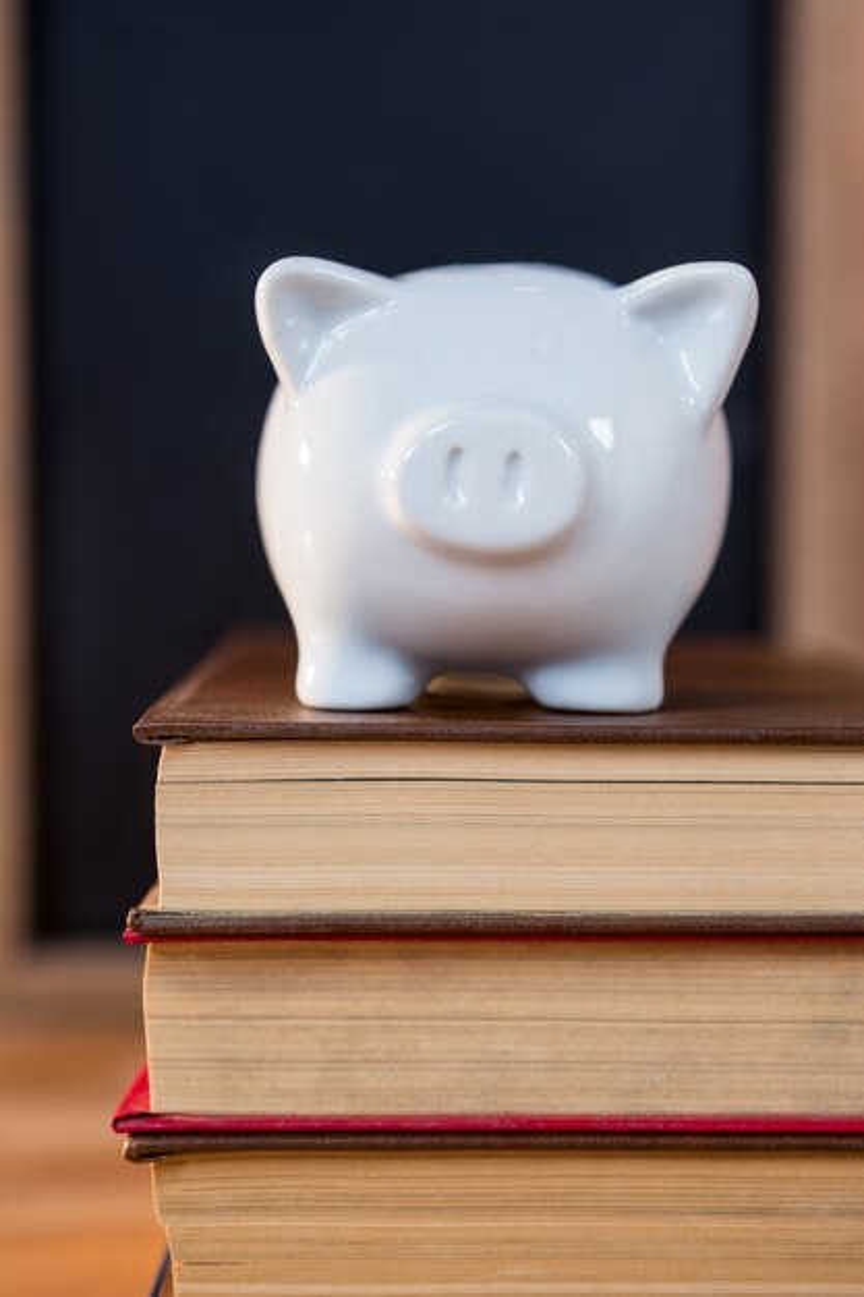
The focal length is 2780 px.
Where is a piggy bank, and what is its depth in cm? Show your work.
Location: (494, 473)
Endpoints: (266, 539), (722, 402)
Apparent size = √((722 - 266)² + (539 - 402)²) = 476 px
Actual size ≈ 7.6 cm
Depth = focal length · actual size / apparent size = 2780 · 7.6 / 476 = 44.4 cm
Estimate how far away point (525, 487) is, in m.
0.431
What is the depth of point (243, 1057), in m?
0.436
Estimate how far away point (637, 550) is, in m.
0.442
